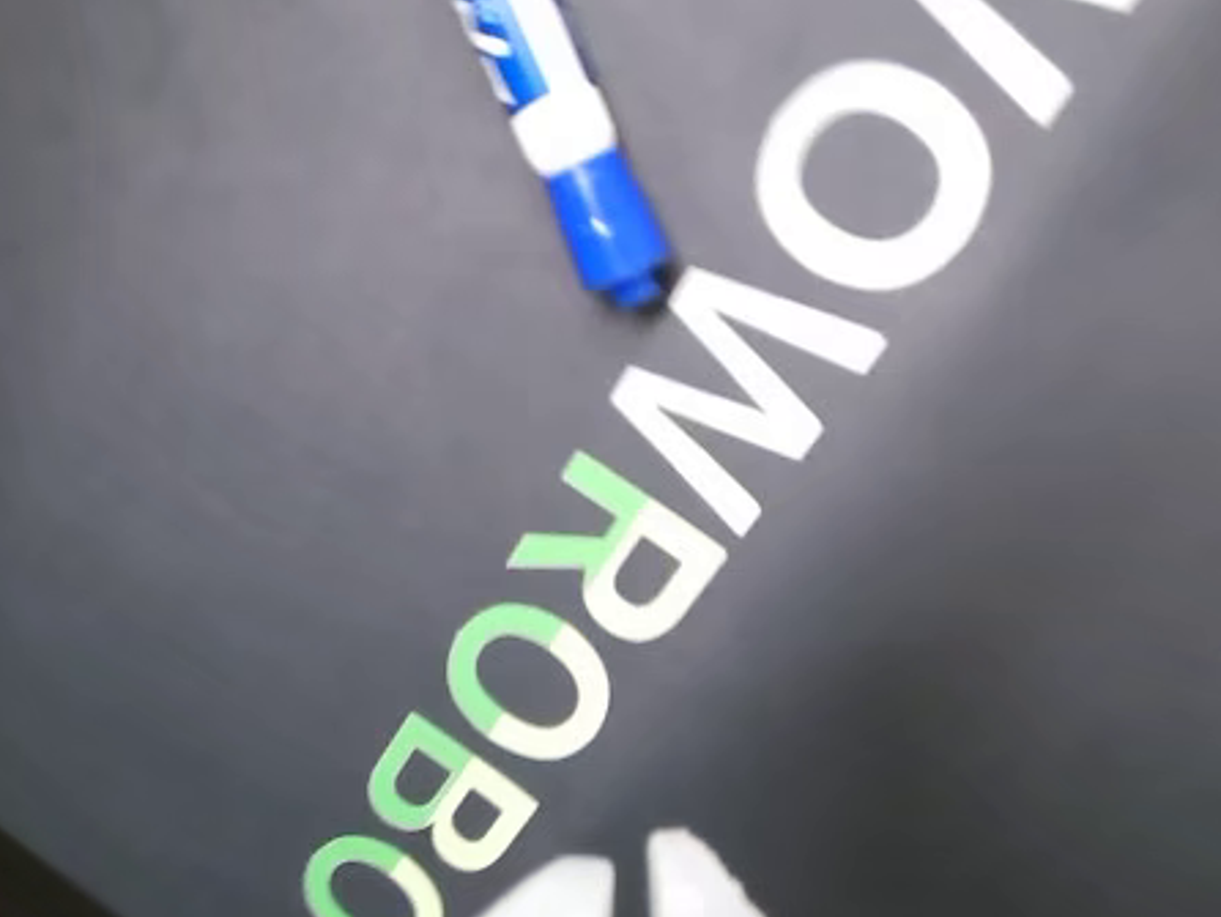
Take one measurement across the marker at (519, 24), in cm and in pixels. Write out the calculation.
True span ≈ 1.6 cm
Edges: (475, 46), (557, 7)
Span in the image = √((557 − 475)² + (46 − 7)²) = 91 px
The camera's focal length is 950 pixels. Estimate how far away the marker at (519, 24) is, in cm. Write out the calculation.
Distance from the camera = focal length × true span / span in the image = 950 × 1.6 / 91 = 16.7 cm
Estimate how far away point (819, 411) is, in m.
0.188
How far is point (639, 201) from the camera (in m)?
0.176
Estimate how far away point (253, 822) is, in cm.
25.6
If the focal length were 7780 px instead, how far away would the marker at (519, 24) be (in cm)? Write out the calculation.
Distance from the camera = focal length × true span / span in the image = 7780 × 1.6 / 91 = 136.8 cm
